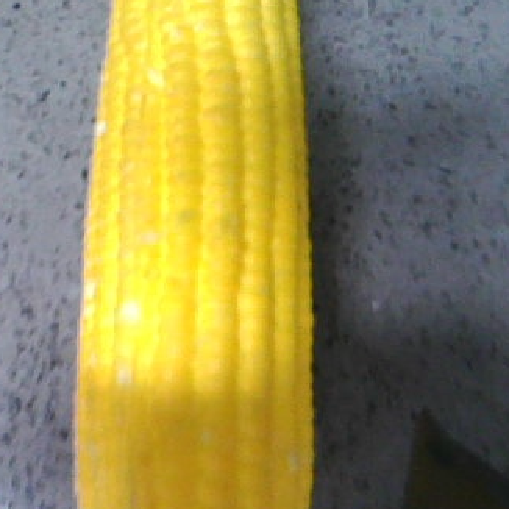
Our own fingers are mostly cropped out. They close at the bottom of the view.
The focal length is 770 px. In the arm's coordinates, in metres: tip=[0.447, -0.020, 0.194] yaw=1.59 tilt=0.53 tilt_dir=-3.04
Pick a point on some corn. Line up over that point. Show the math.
Corn: at (194, 441)
Spot straight below the gripper: (199, 484)
Gap right in the picture: about -0.001 m
Gap up in the picture: about 0.009 m
Picture right, in the arm's axes = (cos(yaw), sin(yaw)) = (cos(1.59), sin(1.59)) = (-0.019, 1.000)
Picture up, in the arm's axes = (-sin(yaw), cos(yaw)) = (-1.000, -0.019)
Move = gap right * picture right + gap up * picture up = -0.001 * (-0.019, 1.000) + 0.009 * (-1.000, -0.019) = (-0.009, -0.001) m
Target = tip + move = (0.447, -0.020) + (-0.009, -0.001) = (0.438, -0.021) m
Length of the move = sqrt((-0.009)^2 + (-0.001)^2) = 0.009 m
Lined up to begin with (within 0.02 m)? 0.009 < 0.02, so yes
